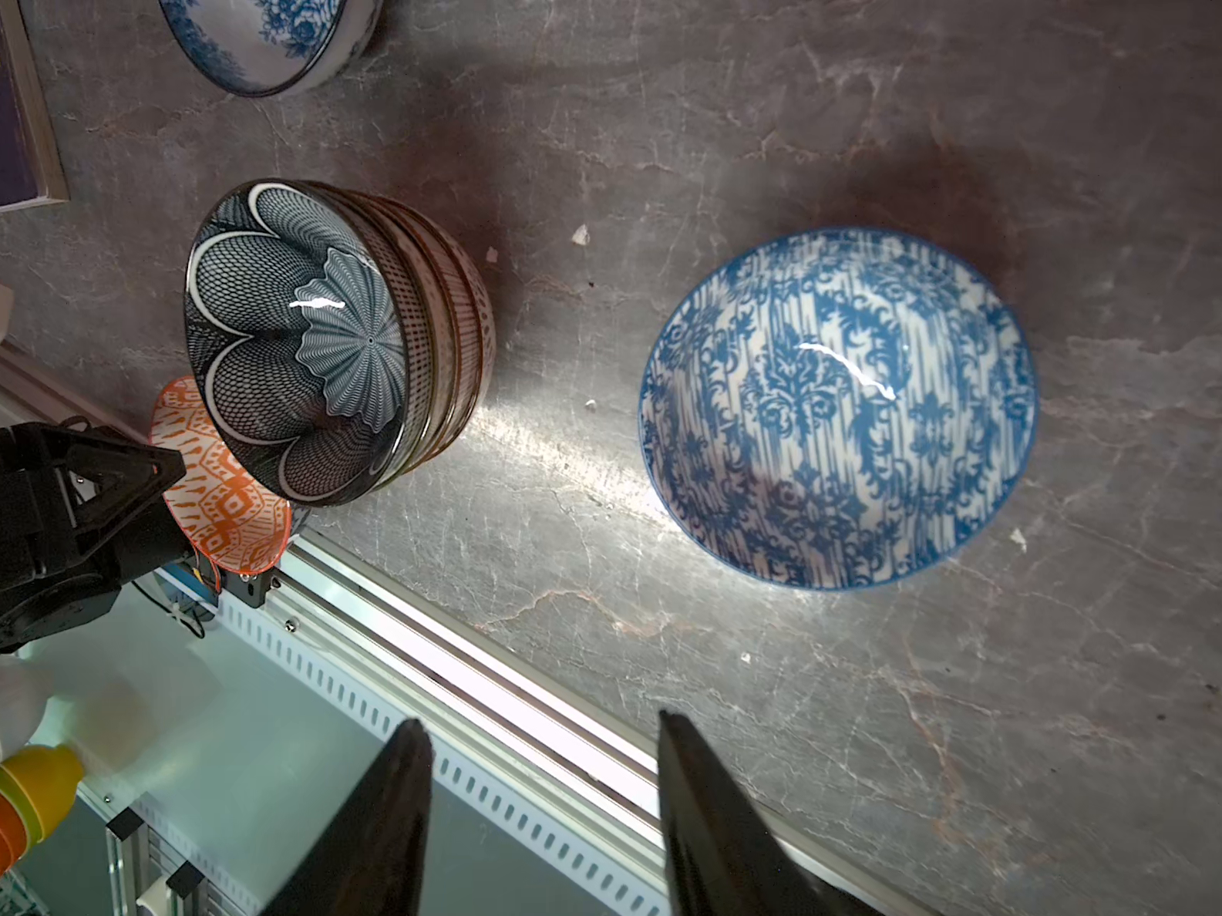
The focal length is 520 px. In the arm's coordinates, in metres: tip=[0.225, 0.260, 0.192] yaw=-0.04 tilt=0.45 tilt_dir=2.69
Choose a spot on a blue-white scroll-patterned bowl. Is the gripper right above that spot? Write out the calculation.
Blue-white scroll-patterned bowl: pixel (840, 410)
Spot straight below the gripper: (669, 504)
Error right in the image ≈ 0.058 m
Error up in the image ≈ 0.031 m
Image right, in the arm's axes = (cos(yaw), sin(yaw)) = (cos(-0.04), sin(-0.04)) = (0.999, -0.040)
Image up, in the arm's axes = (-sin(yaw), cos(yaw)) = (0.040, 0.999)
Move = error right · image right + error up · image up = 0.058 · (0.999, -0.040) + 0.031 · (0.040, 0.999) = (0.059, 0.029) m
Goal = tip + move = (0.225, 0.260) + (0.059, 0.029) = (0.284, 0.289) m
Distance to move = √(0.059² + 0.029²) = 0.066 m
Lined up (within 0.02 m)? 0.066 ≥ 0.02, so no
